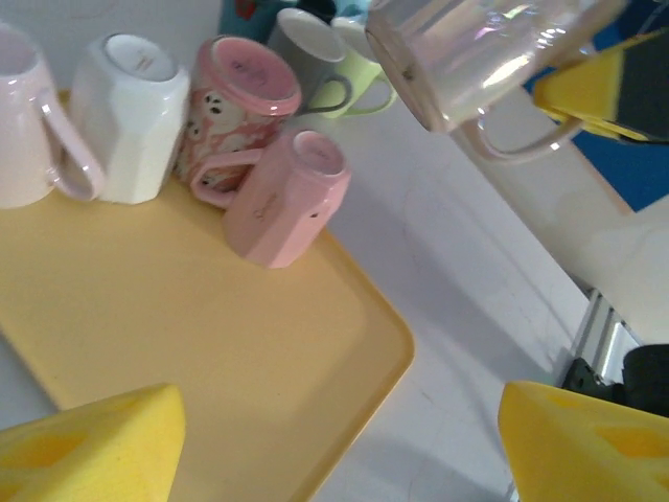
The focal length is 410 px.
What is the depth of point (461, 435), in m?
0.392
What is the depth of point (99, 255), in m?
0.302
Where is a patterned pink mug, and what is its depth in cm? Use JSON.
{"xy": [235, 115], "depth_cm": 31.2}
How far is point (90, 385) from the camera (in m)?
0.256
